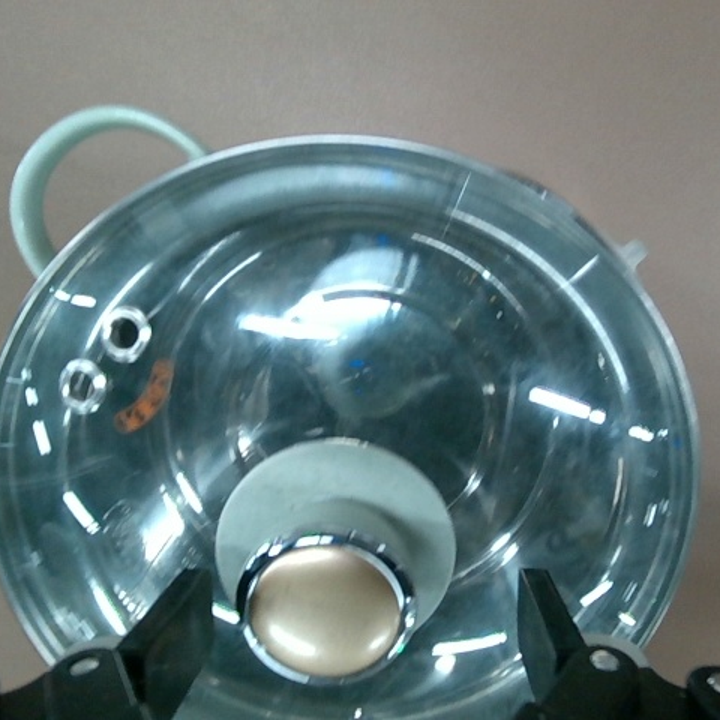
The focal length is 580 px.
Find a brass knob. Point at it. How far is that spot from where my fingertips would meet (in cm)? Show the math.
Where the fingertips would meet: pixel (365, 586), depth ~ 16.4 cm
Brass knob: pixel (326, 605), depth ~ 14.2 cm
Forward = object depth - fingertip depth = 14.2 - 16.4 = -2.2 cm
Right of the fingertips ~ -0.8 cm
Down from the fingertips ~ -0.4 cm
Distance = sqrt(forward**2 + right**2 + down**2) = sqrt((-2.2)**2 + (-0.8)**2 + (-0.4)**2) = 2.4 cm
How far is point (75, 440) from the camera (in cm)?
20.6
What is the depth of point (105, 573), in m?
0.218
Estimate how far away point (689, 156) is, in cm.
31.2
